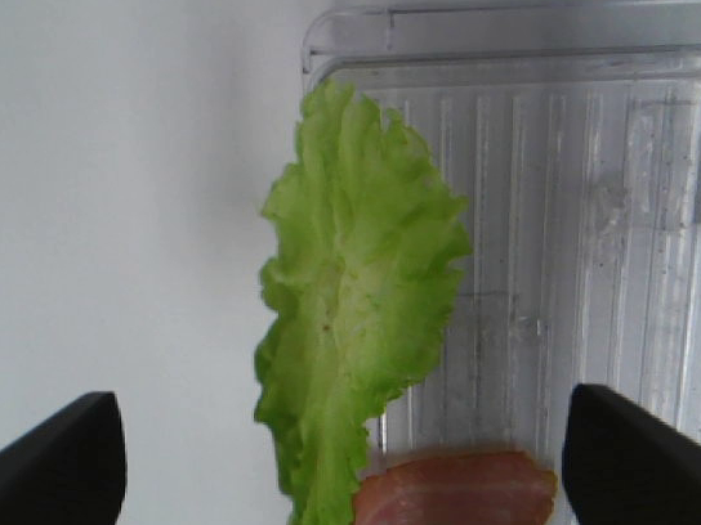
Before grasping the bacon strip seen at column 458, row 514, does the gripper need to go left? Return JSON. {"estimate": false}
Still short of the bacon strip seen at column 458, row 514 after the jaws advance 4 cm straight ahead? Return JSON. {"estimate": true}
